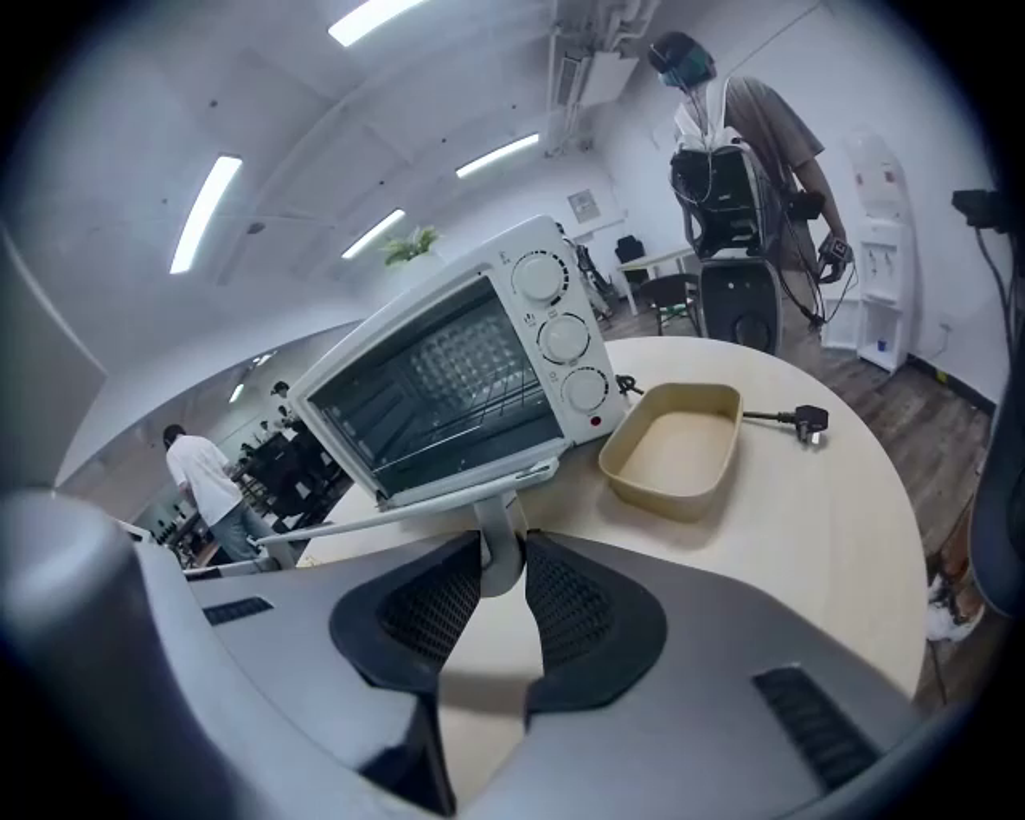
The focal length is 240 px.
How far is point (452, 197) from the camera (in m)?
3.284
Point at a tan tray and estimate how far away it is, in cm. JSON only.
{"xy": [667, 460], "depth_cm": 23.0}
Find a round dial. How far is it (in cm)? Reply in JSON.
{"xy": [564, 337], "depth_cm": 23.0}
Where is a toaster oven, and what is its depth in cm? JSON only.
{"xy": [478, 373], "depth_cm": 52.7}
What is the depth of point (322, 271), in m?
3.430
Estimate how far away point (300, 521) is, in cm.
208.5
